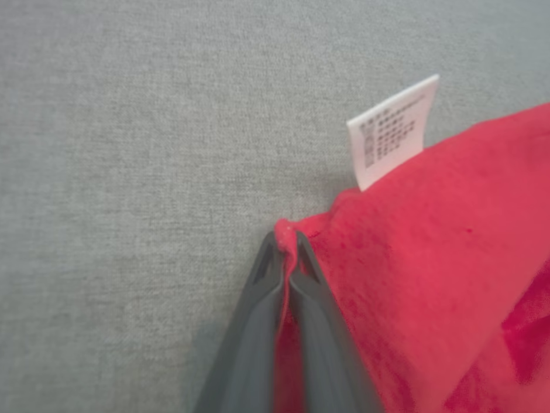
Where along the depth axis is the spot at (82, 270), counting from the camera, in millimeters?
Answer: 88 mm
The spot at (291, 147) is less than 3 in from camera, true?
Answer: no
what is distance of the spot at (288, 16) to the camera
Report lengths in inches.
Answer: 6.5 in
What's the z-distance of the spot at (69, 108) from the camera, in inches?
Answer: 4.3 in
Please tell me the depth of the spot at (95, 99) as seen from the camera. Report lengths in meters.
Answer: 0.114 m
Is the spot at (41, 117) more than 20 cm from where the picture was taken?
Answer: no
